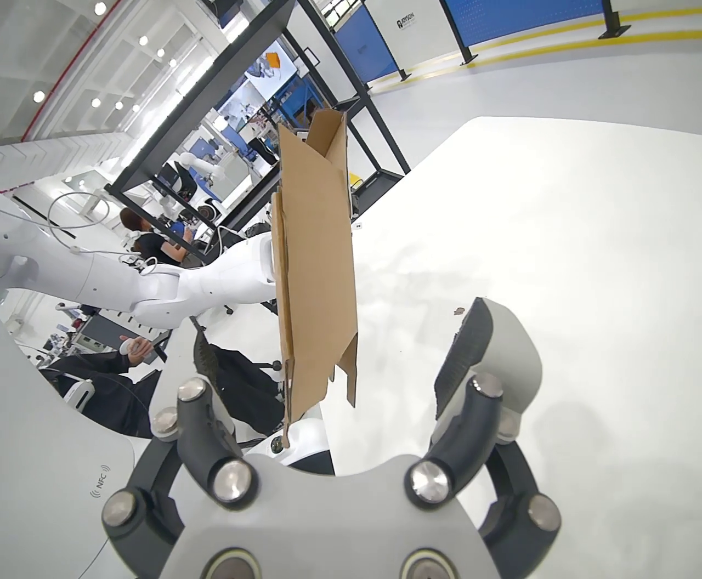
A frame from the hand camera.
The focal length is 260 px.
Operator: Work out how far the spot at [114, 554] is from the camera's viewpoint.
Robot: roughly 0.26 metres
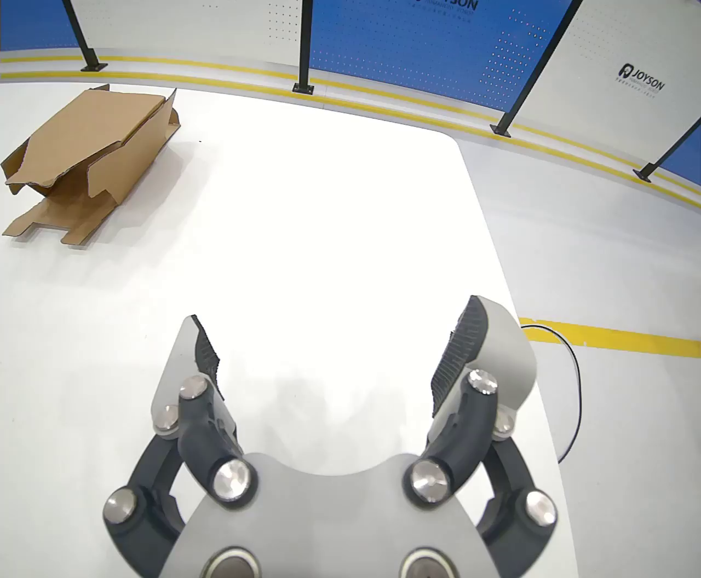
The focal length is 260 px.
Operator: Work out how far the spot at [502, 132] is from the camera's viewpoint.
Robot: roughly 1.88 metres
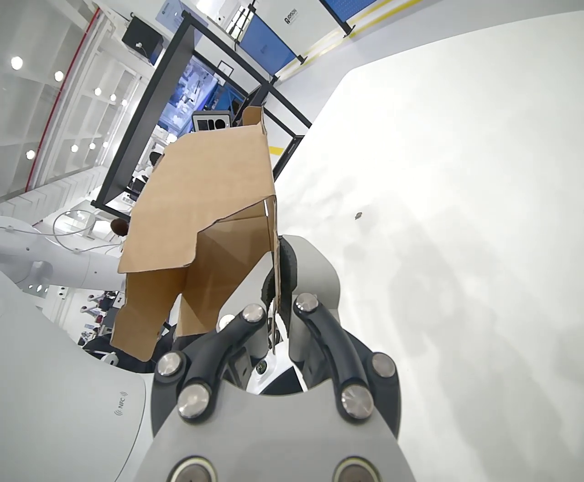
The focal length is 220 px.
Operator: Work out how far the spot at [339, 337] is from the camera's viewpoint.
Robot: roughly 0.07 metres
